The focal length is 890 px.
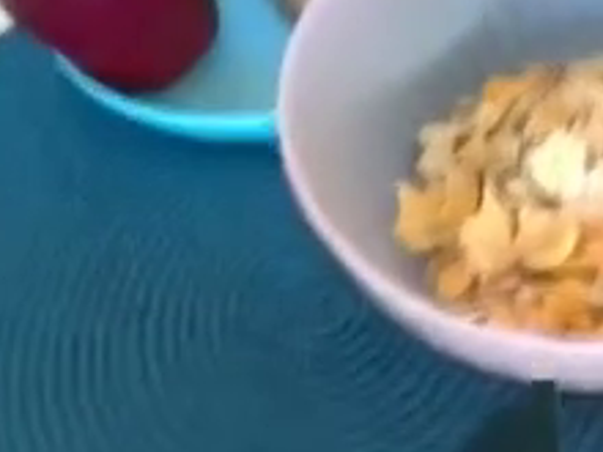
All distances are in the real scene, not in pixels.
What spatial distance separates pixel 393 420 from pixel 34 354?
11.9cm

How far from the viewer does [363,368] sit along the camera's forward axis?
266 mm

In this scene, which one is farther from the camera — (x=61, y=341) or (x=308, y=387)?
(x=61, y=341)

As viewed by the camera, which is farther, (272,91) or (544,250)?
(272,91)

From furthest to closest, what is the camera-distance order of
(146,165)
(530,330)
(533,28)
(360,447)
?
(146,165), (533,28), (360,447), (530,330)

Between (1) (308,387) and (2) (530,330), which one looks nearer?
(2) (530,330)

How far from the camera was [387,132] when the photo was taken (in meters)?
0.28

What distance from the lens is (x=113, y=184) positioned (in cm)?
33.7

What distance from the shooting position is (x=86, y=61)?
0.34m

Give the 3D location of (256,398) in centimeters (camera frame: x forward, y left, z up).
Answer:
(27.2, 1.2, -5.1)

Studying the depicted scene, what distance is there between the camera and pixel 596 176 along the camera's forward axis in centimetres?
24.4

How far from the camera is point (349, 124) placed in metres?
0.27

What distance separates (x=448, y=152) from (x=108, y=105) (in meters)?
0.14

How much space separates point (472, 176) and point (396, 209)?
0.03 meters

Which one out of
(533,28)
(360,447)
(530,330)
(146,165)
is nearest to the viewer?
(530,330)

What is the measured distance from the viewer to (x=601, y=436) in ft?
0.75

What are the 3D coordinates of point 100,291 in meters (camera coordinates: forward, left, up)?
(0.311, 0.062, -0.022)

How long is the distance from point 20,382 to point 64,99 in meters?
0.12

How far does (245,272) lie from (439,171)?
0.07 meters

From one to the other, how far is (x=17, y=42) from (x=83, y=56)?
69 millimetres

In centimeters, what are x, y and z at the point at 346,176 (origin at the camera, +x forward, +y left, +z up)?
(25.5, -1.4, 1.4)

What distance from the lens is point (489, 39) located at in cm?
29.6

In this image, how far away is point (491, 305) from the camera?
0.762 ft
